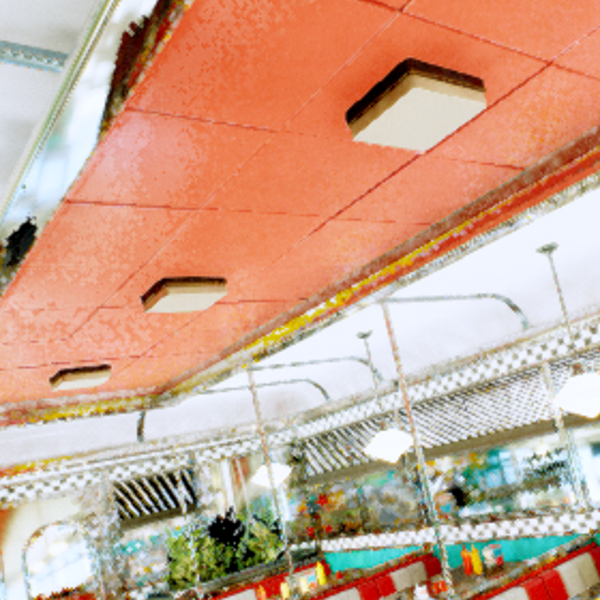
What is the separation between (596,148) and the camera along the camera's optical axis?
279 cm

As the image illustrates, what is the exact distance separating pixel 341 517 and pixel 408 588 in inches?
87.4

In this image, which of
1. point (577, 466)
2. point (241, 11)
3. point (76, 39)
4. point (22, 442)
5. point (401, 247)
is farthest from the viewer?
point (22, 442)

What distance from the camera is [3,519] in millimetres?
7692

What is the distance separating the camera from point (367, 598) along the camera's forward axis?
5940mm

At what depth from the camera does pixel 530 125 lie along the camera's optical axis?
2686mm

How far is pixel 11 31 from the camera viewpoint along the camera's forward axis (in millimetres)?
1620

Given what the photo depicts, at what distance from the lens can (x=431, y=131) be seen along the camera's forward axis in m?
2.40

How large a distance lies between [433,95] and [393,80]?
0.13 m

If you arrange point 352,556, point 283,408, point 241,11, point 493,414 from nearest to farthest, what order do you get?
point 241,11 < point 493,414 < point 352,556 < point 283,408

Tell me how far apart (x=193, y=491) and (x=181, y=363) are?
10.7 ft

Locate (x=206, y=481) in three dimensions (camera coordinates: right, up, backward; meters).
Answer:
(-1.10, -2.32, -8.90)

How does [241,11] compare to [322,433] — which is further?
[322,433]

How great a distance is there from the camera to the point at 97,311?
4.11 meters

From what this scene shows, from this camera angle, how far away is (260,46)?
6.44 ft

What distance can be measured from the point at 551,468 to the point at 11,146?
4702 millimetres

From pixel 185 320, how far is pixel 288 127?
8.02ft

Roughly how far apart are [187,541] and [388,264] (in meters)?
5.07

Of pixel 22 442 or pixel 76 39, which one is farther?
pixel 22 442

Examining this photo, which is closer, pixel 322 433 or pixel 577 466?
pixel 577 466

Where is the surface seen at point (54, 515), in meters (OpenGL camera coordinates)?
(-2.56, -2.37, -7.93)

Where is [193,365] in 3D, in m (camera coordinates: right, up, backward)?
(-0.86, -0.59, -6.23)

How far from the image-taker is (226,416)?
315 inches
